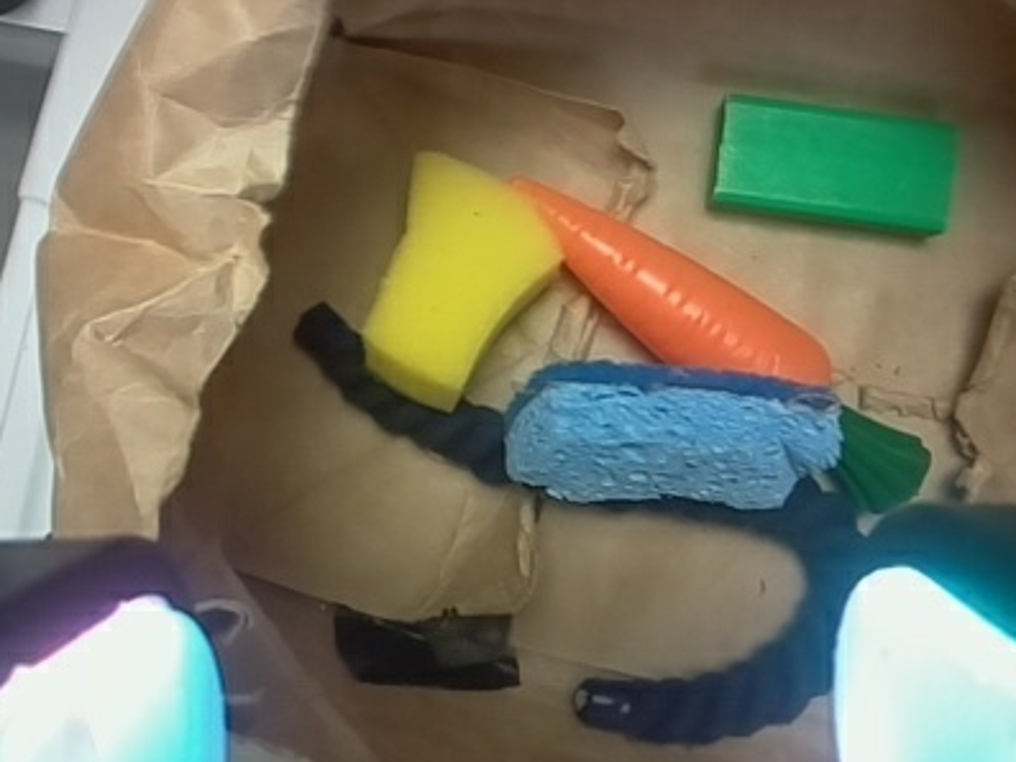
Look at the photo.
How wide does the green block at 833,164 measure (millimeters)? Around 31 mm
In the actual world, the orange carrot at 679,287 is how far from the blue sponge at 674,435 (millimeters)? Around 44 mm
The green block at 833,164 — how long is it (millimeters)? Around 63 mm
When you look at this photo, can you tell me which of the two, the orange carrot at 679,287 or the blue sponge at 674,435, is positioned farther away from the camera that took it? The orange carrot
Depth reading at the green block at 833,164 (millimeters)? Around 220 mm
